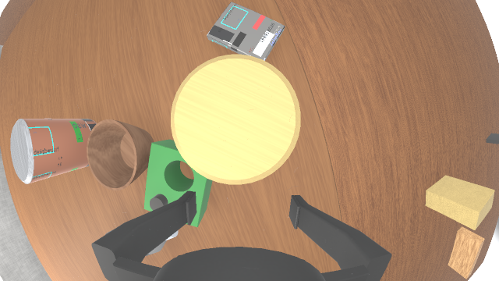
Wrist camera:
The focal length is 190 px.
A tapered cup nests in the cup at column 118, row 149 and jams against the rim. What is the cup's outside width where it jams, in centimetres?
6.6
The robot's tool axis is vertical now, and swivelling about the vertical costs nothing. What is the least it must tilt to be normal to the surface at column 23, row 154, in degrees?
1
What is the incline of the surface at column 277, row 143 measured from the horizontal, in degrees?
0
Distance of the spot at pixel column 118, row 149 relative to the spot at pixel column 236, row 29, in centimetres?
20.0
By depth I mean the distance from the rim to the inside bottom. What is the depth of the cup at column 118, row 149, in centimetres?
5.2
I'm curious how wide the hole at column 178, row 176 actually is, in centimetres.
3.0
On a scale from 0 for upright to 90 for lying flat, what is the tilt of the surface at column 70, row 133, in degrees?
0
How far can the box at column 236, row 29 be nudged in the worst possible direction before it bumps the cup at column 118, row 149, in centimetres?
12.6
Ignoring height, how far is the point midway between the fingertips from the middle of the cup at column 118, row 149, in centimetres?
13.6
